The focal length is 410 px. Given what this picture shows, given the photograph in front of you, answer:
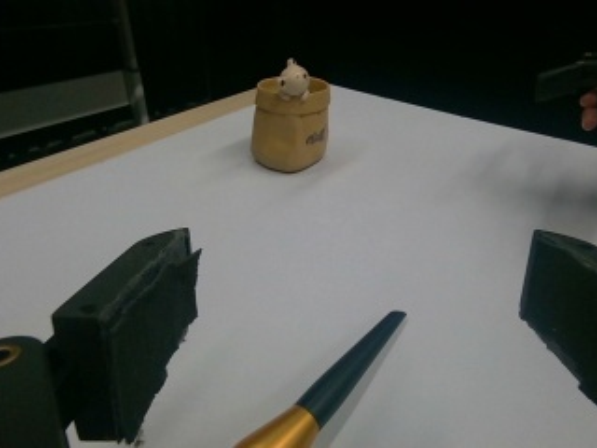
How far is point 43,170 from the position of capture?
17.43 inches

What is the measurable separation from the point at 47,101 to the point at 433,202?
1.765 metres

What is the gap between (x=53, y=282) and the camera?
0.278 metres

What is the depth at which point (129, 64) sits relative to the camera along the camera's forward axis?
1.816 m

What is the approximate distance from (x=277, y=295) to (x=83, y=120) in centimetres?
215.4

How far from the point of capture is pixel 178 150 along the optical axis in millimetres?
451

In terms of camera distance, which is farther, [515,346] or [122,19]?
[122,19]

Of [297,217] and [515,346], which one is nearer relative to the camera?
[515,346]

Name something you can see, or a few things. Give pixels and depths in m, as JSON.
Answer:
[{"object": "handle", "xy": [353, 368], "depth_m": 0.210}]

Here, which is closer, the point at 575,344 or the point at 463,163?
the point at 575,344

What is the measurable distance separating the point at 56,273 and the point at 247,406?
0.170m

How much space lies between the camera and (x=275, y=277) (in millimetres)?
287

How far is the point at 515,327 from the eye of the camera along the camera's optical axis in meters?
0.253

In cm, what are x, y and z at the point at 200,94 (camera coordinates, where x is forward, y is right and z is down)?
(192.5, -45.5, -60.7)

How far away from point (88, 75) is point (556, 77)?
1.858 m

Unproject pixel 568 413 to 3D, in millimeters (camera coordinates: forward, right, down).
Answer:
(206, 144, 101)

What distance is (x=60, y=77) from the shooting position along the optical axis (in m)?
1.663

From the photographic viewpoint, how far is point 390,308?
26.5 centimetres
